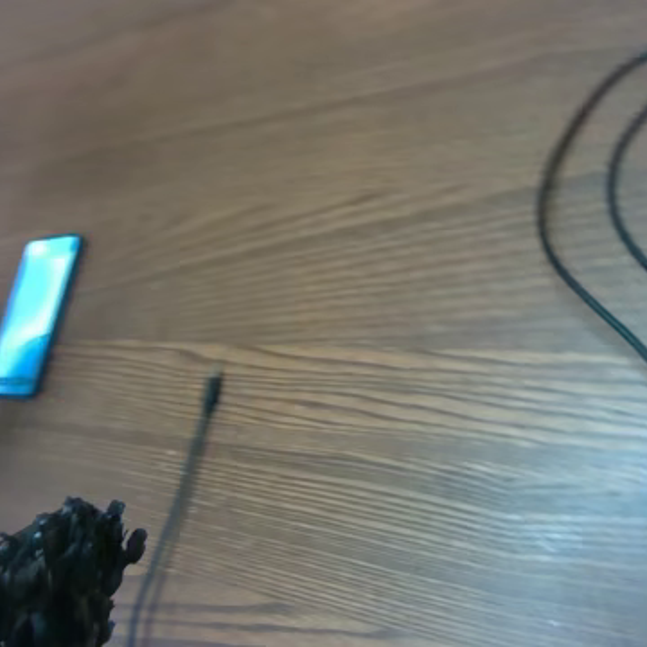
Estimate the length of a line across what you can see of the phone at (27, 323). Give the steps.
Actual size ≈ 15.5 cm
Opposite edges: (6, 396), (54, 238)
Size in the image = √((54 − 6)² + (396 − 238)²) = 165 px
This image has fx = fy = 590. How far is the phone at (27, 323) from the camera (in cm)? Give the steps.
Distance = focal length × actual size ÷ size in the image = 590 × 15.5 ÷ 165 = 55.4 cm
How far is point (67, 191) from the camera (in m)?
0.60
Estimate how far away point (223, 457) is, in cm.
40.7
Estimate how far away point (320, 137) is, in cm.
47.6
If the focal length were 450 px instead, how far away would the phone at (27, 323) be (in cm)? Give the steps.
Distance = focal length × actual size ÷ size in the image = 450 × 15.5 ÷ 165 = 42.3 cm
